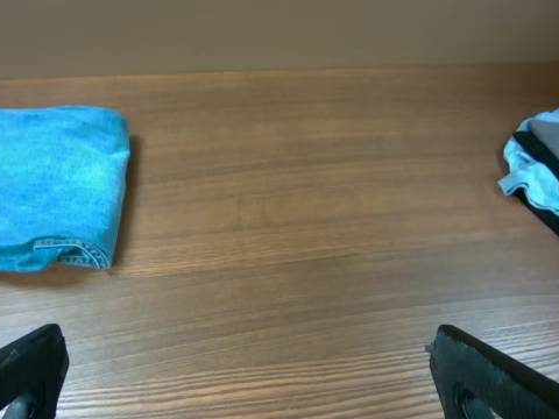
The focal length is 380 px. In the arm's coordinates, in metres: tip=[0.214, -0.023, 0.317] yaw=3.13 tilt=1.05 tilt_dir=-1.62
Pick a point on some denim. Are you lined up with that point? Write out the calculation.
Denim: at (14, 210)
Going straight down, the gripper lands: below the image
Gap right in the image ≈ -0.258 m
Gap up in the image ≈ 0.215 m
Image right, in the arm's axes = (cos(yaw), sin(yaw)) = (cos(3.13), sin(3.13)) = (-1.000, 0.012)
Image up, in the arm's axes = (-sin(yaw), cos(yaw)) = (-0.012, -1.000)
Move = gap right × image right + gap up × image up = -0.258 × (-1.000, 0.012) + 0.215 × (-0.012, -1.000) = (0.255, -0.218) m
New position = tip + move = (0.214, -0.023) + (0.255, -0.218) = (0.469, -0.241) m
Distance to move = √(0.255² + (-0.218)²) = 0.335 m
Lined up (within 0.02 m)? 0.335 ≥ 0.02, so no
